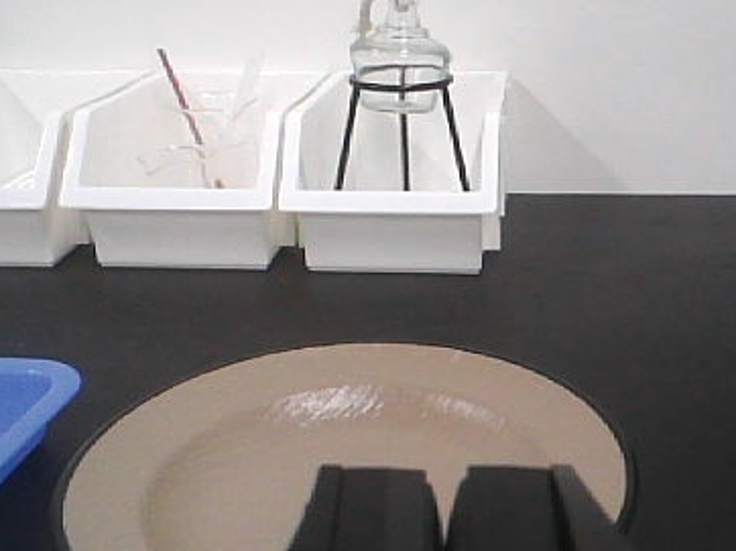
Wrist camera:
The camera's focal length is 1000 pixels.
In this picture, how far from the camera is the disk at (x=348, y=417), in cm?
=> 47.8 cm.
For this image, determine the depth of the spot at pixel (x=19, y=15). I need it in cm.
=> 91.5 cm.
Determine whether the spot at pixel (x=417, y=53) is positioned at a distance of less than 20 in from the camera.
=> Nope.
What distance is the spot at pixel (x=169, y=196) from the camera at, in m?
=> 0.724 m.
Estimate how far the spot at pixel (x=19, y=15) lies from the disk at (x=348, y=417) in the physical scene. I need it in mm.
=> 604 mm.
